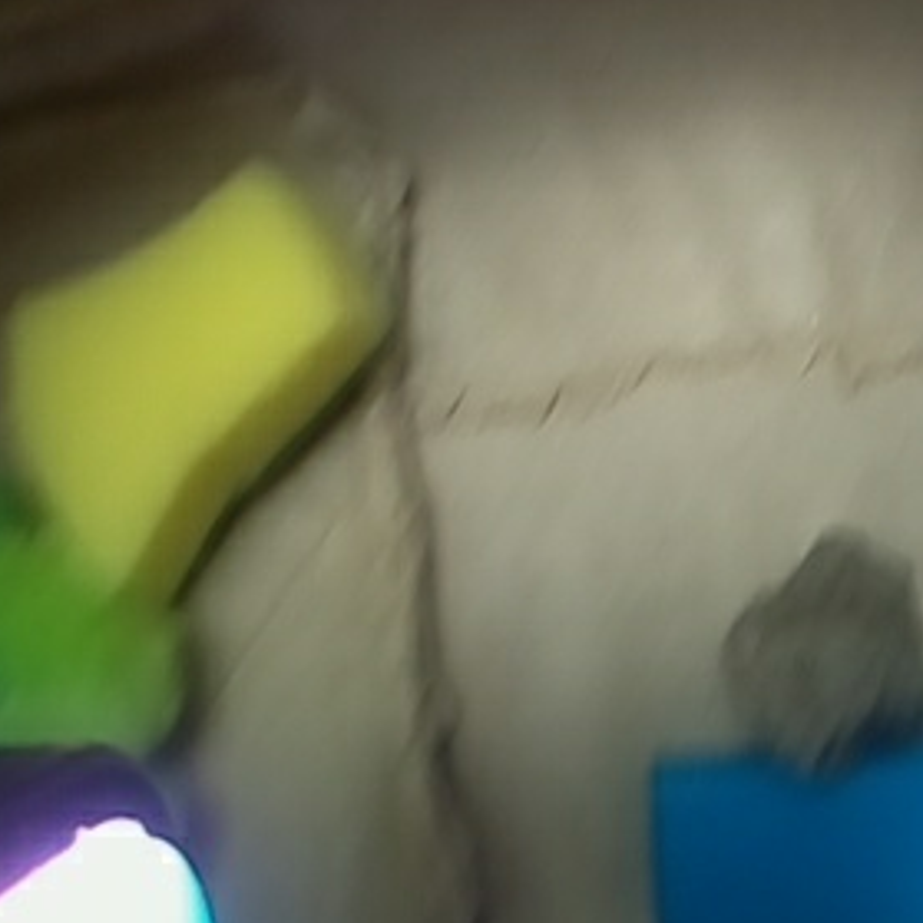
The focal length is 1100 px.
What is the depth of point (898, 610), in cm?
16.5
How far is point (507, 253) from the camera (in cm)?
18.9
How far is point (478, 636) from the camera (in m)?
0.18
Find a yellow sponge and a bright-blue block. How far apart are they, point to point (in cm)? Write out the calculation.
Yellow sponge: at (167, 372), depth ≈ 15.5 cm
Bright-blue block: at (865, 861), depth ≈ 16.9 cm
Difference across the image ≈ 12.8 cm
Depth difference = 16.9 - 15.5 = 1.4 cm
Straight-line distance = √(difference across the image² + depth difference²) = √(12.8² + 1.4²) = 12.9 cm
